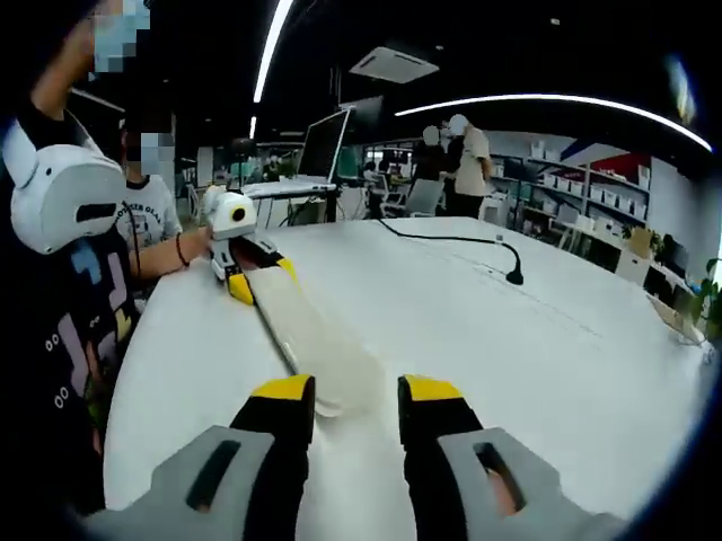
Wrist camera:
1. From where the camera is, is the spot at column 362, row 111 the more distant one compared to the case at column 310, row 339? Reply YES or NO.
YES
2. Looking at this photo, what's the depth of the spot at column 426, row 225 (cm)?
~77.4cm
3. How far from the camera would you say the spot at column 283, row 244 is (cm)?
~52.8cm
4. Give me the range from the camera to the spot at column 522, row 298. Report lengths in cm.
~32.5cm
